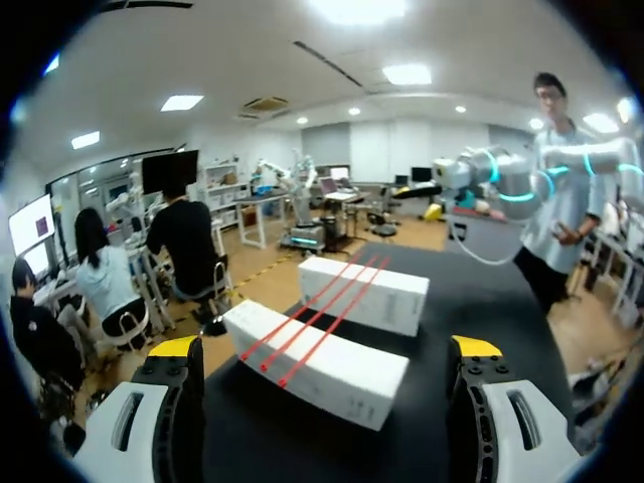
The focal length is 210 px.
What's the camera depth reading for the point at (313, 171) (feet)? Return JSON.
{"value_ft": 11.0}
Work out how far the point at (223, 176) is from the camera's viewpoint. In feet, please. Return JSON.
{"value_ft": 14.0}
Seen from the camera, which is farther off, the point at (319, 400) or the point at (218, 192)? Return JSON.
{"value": "point at (218, 192)"}
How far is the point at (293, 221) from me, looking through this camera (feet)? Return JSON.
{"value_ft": 13.9}
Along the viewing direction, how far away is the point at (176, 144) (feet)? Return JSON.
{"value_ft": 13.1}
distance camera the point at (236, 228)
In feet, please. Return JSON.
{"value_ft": 14.6}
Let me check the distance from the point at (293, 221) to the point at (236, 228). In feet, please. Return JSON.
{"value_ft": 4.4}
